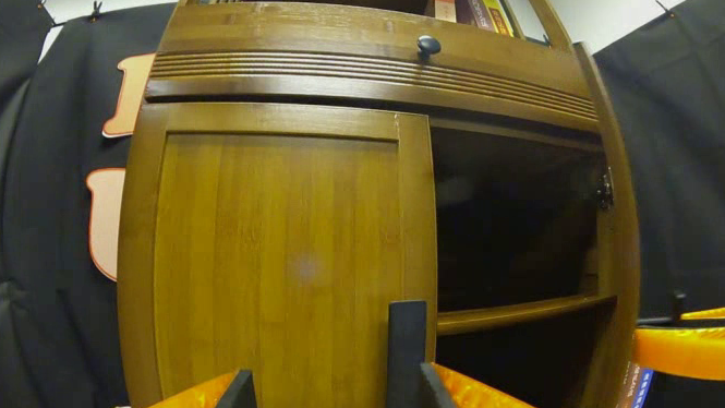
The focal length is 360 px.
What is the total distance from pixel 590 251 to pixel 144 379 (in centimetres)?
52.9

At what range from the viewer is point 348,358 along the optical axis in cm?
25.8

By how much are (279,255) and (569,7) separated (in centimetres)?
221.9

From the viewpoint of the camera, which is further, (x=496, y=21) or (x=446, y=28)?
(x=496, y=21)

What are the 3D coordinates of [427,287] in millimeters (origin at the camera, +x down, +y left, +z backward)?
(80, -56, -285)

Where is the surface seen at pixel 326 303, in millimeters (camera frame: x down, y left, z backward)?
(90, 28, -264)

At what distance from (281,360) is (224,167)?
0.183 meters

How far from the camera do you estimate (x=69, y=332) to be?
23.50 inches

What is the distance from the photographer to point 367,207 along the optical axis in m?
0.288

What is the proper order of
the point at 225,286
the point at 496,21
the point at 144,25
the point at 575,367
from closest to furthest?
1. the point at 225,286
2. the point at 575,367
3. the point at 496,21
4. the point at 144,25

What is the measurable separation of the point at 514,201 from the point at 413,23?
1.319 ft

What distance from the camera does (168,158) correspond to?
253 mm

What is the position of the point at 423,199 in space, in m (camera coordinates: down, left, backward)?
(-0.005, -0.053, -0.300)

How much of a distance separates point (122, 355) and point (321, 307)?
174 millimetres

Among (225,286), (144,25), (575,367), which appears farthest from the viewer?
(144,25)

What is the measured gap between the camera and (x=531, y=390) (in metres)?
0.463

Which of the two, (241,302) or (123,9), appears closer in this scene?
(241,302)

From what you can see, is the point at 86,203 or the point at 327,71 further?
the point at 86,203

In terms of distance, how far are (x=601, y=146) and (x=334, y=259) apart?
1.255 feet

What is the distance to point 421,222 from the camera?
0.296 meters

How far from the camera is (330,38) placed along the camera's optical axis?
323mm

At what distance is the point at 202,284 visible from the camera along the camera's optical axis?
0.243 metres

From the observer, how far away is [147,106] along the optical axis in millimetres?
256
